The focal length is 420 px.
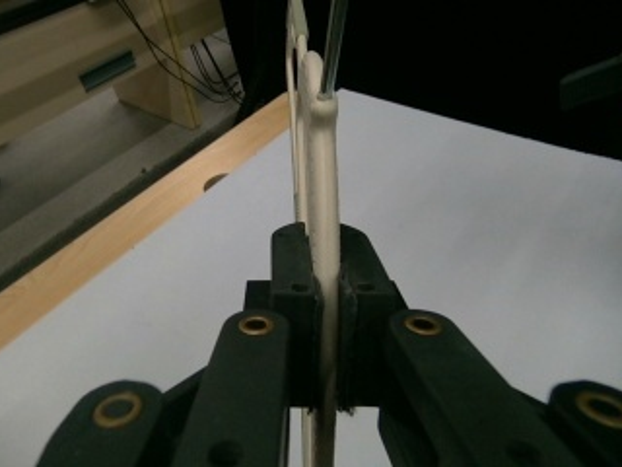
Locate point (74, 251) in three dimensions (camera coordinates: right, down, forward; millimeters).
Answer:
(-279, 22, 473)

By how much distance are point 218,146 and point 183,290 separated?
0.269 meters

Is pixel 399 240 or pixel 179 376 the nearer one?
pixel 179 376

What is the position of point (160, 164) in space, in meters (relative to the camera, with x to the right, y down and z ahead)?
(-0.588, -0.269, 1.595)

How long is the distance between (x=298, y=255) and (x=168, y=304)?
32.9 centimetres

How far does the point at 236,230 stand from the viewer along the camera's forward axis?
451 mm

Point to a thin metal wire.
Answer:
[335, 45]

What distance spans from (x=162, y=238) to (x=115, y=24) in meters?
1.202

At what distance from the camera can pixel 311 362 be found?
0.266 feet

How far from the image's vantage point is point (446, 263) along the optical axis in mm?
403

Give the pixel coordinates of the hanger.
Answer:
(319, 195)

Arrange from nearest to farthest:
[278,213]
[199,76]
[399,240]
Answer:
[399,240]
[278,213]
[199,76]

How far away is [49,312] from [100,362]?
3.56 inches

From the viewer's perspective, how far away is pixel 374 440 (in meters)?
0.298

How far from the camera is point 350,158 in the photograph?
52.4 centimetres

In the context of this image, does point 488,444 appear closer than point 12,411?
Yes

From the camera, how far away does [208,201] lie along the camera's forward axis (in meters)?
0.488

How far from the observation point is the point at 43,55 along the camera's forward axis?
118.6 cm

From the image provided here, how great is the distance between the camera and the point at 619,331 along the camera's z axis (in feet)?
1.131
